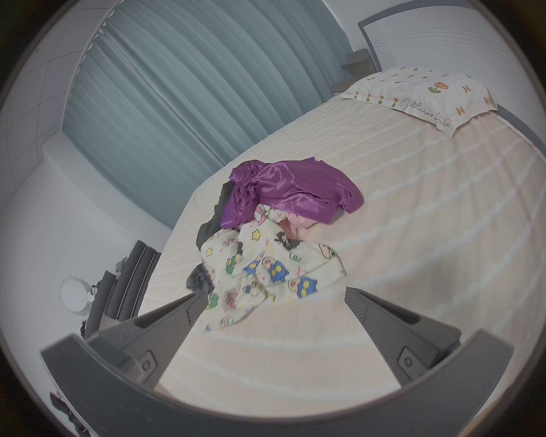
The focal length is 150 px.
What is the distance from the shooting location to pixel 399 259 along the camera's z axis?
174mm

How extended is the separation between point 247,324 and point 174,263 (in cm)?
60.4

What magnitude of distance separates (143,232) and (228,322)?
2.494 meters

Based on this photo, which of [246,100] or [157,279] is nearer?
[157,279]

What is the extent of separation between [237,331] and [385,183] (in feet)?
1.440

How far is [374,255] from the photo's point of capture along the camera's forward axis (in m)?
0.204

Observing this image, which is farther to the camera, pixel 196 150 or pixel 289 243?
pixel 196 150

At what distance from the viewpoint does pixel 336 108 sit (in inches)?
25.78

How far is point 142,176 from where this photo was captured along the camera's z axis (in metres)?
1.521

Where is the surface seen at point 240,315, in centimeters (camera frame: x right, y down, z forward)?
(-6.7, 19.9, 26.5)

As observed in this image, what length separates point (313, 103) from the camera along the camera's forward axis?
1103mm

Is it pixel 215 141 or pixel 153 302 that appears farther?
pixel 215 141

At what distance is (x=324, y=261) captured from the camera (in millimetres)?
248

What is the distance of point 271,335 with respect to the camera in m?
0.216

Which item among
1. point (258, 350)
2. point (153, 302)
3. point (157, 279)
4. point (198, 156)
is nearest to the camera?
point (258, 350)

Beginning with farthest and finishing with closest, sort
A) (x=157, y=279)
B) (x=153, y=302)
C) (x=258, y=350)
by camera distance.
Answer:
1. (x=157, y=279)
2. (x=153, y=302)
3. (x=258, y=350)

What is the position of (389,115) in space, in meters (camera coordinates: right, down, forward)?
(0.416, -0.367, 0.367)

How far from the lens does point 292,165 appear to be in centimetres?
30.5

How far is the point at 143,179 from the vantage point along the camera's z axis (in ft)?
5.103

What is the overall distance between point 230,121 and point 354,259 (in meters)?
1.473

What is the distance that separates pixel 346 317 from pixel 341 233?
0.486 feet

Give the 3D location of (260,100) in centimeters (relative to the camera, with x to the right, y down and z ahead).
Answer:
(-10.6, -103.8, 107.6)

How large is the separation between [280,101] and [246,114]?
1.083ft
